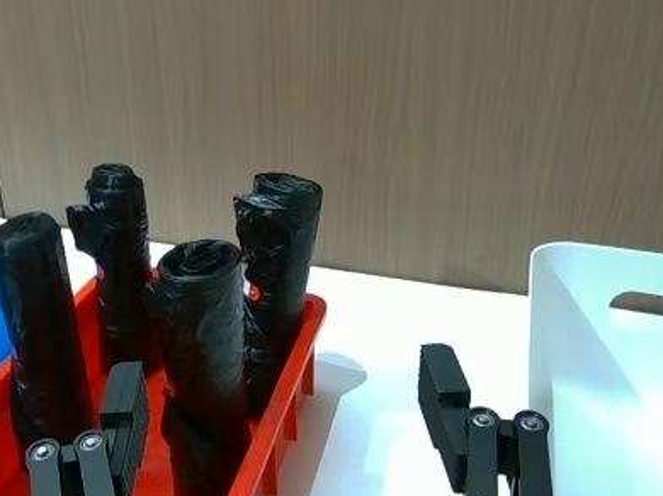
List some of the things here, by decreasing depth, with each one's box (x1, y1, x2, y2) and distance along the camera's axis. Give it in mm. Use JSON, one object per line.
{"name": "black plastic bag roll", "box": [68, 163, 160, 375], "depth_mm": 451}
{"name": "black plastic bag roll", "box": [235, 173, 323, 414], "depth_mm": 421}

